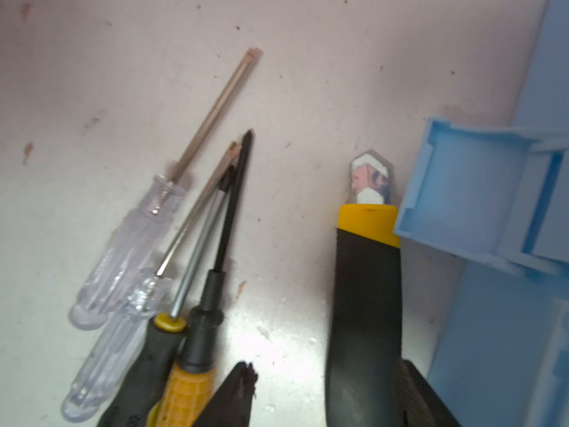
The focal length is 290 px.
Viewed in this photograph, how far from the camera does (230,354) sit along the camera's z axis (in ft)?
0.496

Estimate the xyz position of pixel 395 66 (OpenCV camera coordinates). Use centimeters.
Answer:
(5.6, -6.9, 13.7)

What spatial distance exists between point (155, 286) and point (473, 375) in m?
0.142

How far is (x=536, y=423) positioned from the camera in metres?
0.069

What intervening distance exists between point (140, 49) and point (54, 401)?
17.3cm

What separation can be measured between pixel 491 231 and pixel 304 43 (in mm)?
116

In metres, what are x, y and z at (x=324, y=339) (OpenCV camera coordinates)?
(0.021, 0.060, 0.145)

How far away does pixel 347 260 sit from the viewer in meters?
0.130

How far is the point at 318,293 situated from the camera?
0.145 m

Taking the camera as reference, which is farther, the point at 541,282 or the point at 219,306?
the point at 219,306

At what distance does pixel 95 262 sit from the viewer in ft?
0.517

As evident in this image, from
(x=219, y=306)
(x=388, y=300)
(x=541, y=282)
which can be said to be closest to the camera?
(x=541, y=282)

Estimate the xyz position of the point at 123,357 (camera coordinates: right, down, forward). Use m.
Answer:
(-0.075, 0.064, 0.146)

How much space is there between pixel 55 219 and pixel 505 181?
20.5 cm

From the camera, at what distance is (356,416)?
129mm

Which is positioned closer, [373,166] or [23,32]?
[373,166]

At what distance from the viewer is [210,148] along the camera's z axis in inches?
5.85

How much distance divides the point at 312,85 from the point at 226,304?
11.1cm

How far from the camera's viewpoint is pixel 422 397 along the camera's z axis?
0.070m

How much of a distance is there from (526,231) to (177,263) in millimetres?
149

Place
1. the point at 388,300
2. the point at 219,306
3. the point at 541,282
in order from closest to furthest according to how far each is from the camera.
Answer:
the point at 541,282 < the point at 388,300 < the point at 219,306

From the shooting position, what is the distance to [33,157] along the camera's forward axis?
159mm

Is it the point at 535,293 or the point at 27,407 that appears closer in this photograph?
the point at 535,293
